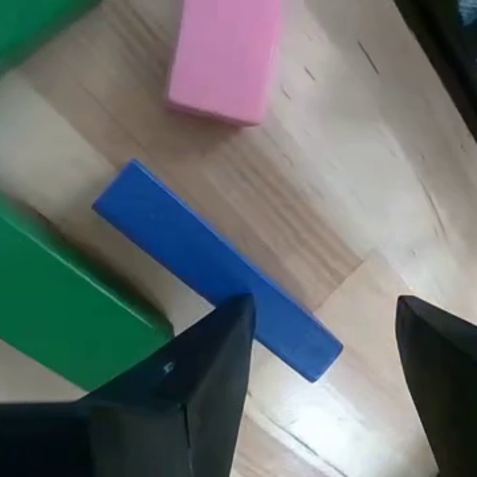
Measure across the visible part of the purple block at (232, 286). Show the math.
True span ≈ 7.6 cm
Edges: (112, 182), (327, 368)
Apparent span = √((327 − 112)² + (368 − 182)²) = 284 px
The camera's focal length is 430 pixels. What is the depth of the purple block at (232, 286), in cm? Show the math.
Depth = focal length × true span ÷ apparent span = 430 × 7.6 ÷ 284 = 11.5 cm
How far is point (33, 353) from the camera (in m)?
0.10
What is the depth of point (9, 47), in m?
0.09
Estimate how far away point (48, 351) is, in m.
0.10
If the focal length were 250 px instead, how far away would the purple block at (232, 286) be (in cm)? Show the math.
Depth = focal length × true span ÷ apparent span = 250 × 7.6 ÷ 284 = 6.7 cm
